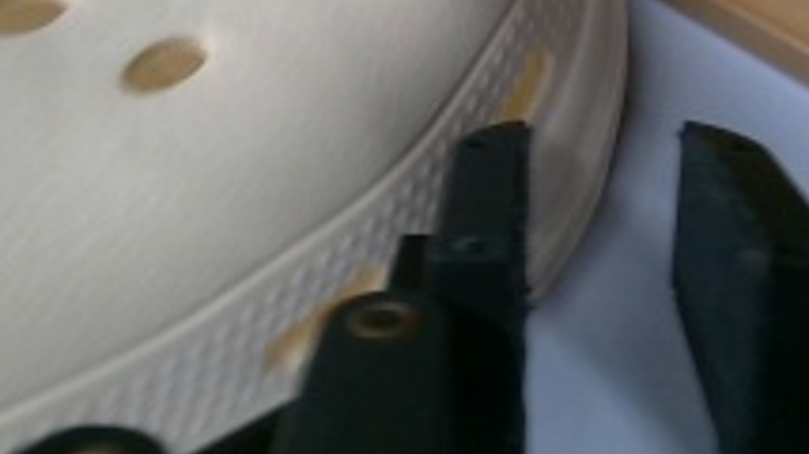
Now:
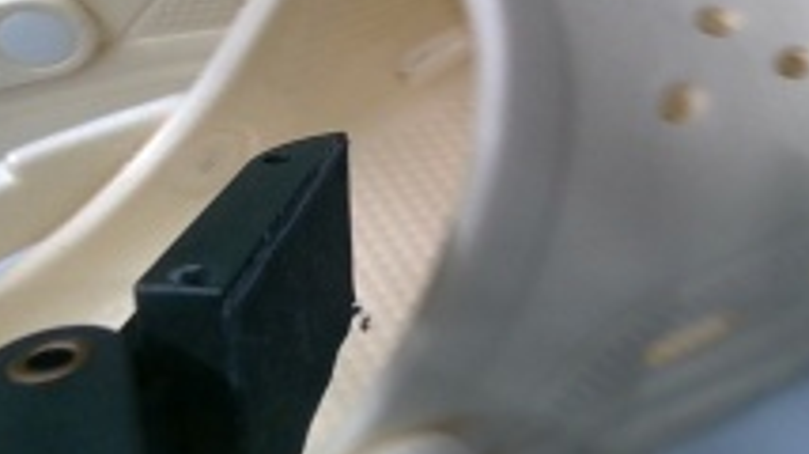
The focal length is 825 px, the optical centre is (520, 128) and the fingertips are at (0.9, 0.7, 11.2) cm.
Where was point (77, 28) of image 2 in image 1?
out of view
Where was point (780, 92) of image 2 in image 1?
[117, 117]
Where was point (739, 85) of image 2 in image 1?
[29, 114]
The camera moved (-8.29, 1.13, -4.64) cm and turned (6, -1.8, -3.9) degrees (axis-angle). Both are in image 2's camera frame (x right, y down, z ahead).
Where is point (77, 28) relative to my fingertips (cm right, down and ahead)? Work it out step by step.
Same point in image 1: out of view, so can't triangulate
Depth by eye ≈ 19.4 cm
Right of the camera = (x − centre x) × depth / focal length = (77 − 520) × 19.4 / 825 = -10.4 cm
Down from the camera = (y − centre y) × depth / focal length = (28 − 128) × 19.4 / 825 = -2.4 cm
Offset = (right, down, depth) − fingertips = (-10.4, -2.4, 19.4) − (0.9, 0.7, 11.2) = (-11.3, -3.1, 8.2) cm
Would closing now pinch that exact spot? no
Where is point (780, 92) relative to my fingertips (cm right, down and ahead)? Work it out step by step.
Same point in image 1: (117, 117)
Lens distortion: small
Corrected for the turn = (117, 117) rotated by (-6, 1.8, 3.9) degrees = (146, 177)
Parallax in x = 146 − 780 = -634 px
Pixels from centre = 146 − 520 = -374 px
Depth = (focal length × move right − pixels from centre × move ahead) / parallax = (825 × (-8.29) − (-374) × (-4.64)) / (-634) = (-6839.25 − 1735.36) / (-634) = -8574.61 / (-634) = 13.5 cm
Right of the camera = (x − centre x) × depth / focal length = (780 − 520) × 13.5 / 825 = 4.3 cm
Down from the camera = (y − centre y) × depth / focal length = (92 − 128) × 13.5 / 825 = -0.6 cm
Offset = (right, down, depth) − fingertips = (4.3, -0.6, 13.5) − (0.9, 0.7, 11.2) = (3.4, -1.3, 2.3) cm
Would closing now pinch that exact spot? no
